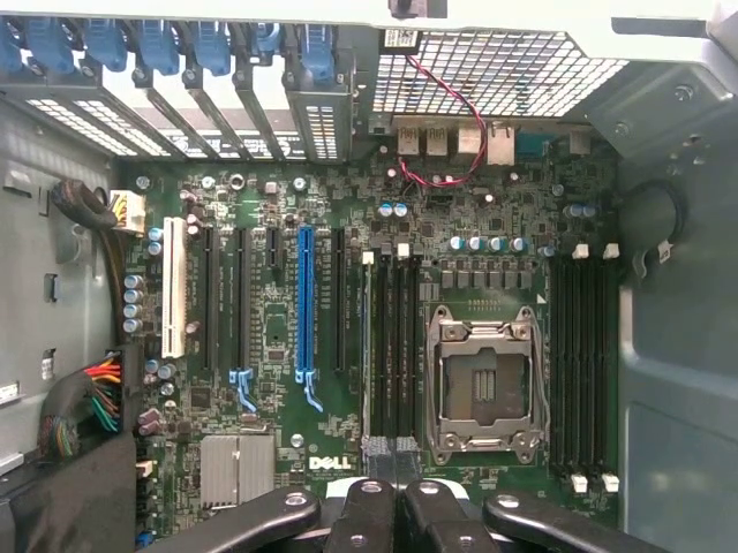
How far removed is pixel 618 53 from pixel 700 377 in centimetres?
17.4

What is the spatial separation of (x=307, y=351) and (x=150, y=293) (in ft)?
0.357

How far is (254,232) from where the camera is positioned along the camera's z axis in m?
0.295

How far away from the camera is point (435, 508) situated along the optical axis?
0.086 m

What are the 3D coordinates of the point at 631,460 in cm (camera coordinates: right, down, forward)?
(17.0, 11.6, 29.1)

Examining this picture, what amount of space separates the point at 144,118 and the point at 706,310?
30.3 centimetres

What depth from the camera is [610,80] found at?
219mm

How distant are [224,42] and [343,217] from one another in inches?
5.46

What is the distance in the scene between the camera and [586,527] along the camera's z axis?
0.259 ft

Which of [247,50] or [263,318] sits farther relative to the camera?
[263,318]

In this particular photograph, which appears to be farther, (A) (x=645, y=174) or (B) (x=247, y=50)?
(A) (x=645, y=174)

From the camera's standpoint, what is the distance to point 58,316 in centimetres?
23.7

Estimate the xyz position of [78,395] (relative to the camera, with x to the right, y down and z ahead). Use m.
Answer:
(-0.148, 0.059, 0.231)

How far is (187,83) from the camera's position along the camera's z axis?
0.615ft

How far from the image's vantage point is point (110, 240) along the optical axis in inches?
10.86

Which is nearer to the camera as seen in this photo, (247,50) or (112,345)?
(247,50)

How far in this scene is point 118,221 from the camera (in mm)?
260

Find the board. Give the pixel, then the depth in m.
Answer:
(346, 345), 0.296 m
